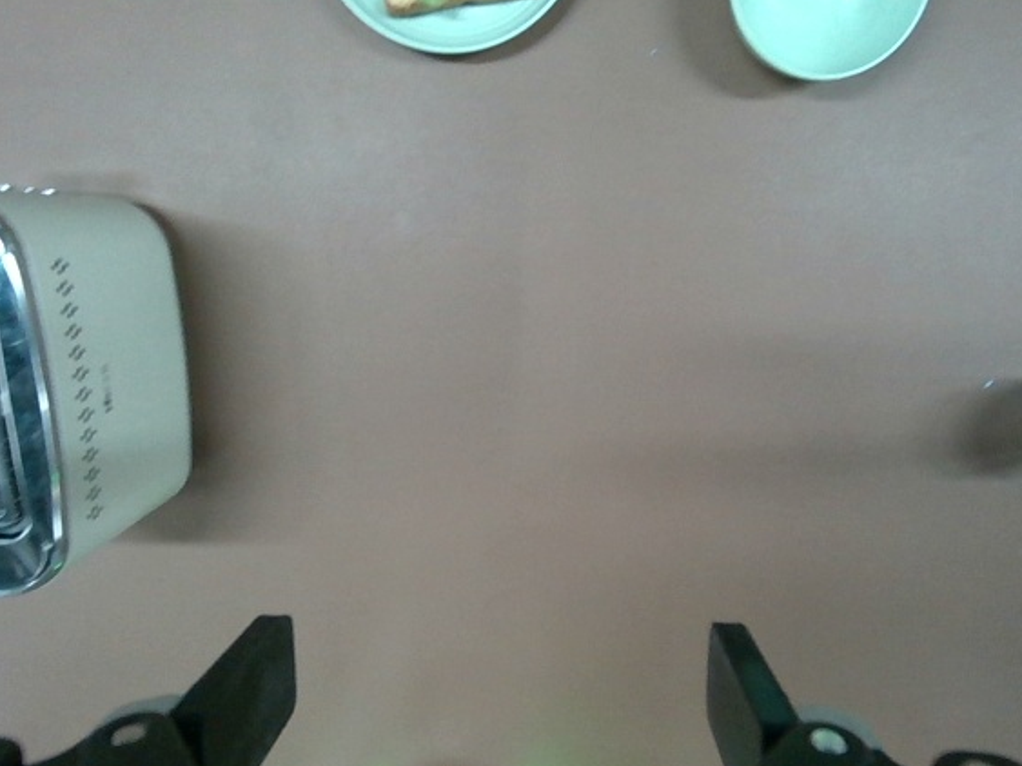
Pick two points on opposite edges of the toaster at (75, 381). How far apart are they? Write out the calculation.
Actual span ~ 24.1 cm
Endpoints: (75, 195), (75, 558)
Span in pixels = 558 - 195 = 363 px
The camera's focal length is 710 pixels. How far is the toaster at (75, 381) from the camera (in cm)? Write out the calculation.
Distance from the camera = focal length * actual span / span in pixels = 710 * 24.1 / 363 = 47.1 cm
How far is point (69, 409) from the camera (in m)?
0.429
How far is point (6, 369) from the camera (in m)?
0.404
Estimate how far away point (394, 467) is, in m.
0.598
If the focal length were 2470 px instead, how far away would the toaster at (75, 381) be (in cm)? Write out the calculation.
Distance from the camera = focal length * actual span / span in pixels = 2470 * 24.1 / 363 = 164.0 cm
